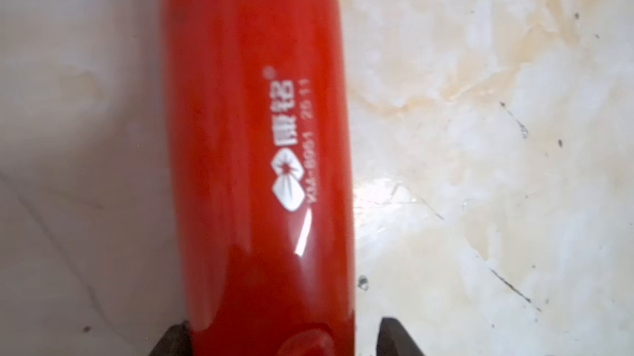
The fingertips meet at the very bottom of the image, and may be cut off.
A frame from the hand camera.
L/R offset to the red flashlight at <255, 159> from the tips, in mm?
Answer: 4 mm left
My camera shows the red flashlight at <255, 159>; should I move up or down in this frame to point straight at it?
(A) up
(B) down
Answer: A
